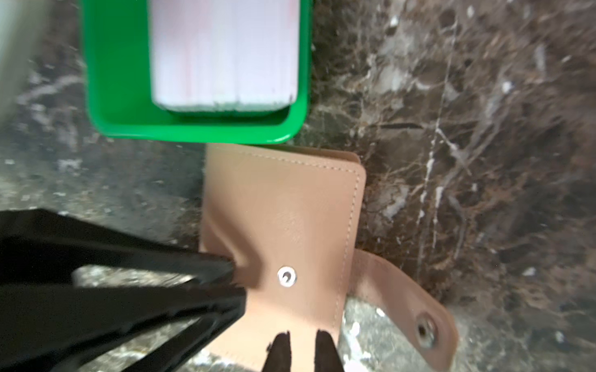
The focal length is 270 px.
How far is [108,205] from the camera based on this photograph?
0.173 m

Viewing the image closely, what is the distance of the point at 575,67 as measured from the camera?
9.9 centimetres

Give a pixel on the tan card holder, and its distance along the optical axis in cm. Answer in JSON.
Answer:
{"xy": [293, 199], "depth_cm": 12.2}

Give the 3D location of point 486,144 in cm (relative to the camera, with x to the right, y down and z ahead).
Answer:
(7.6, -1.6, 11.0)

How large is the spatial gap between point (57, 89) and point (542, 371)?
0.293 metres

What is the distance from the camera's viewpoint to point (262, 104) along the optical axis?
0.292ft

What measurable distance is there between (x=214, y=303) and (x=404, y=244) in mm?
84

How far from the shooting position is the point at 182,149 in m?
0.152

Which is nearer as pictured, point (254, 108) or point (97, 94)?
point (254, 108)

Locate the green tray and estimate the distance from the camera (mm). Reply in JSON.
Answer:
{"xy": [115, 64], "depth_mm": 115}

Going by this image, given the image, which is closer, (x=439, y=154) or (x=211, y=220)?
(x=439, y=154)

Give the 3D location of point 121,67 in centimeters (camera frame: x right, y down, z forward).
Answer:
(-7.4, -4.6, 11.6)

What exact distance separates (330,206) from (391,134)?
0.040 m

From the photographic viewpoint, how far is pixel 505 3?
4.07 inches

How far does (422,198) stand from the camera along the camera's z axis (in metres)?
0.119

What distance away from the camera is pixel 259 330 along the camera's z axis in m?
0.135

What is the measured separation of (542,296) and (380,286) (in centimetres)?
6.4

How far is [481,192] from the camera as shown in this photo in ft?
0.369

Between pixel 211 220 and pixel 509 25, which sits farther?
pixel 211 220
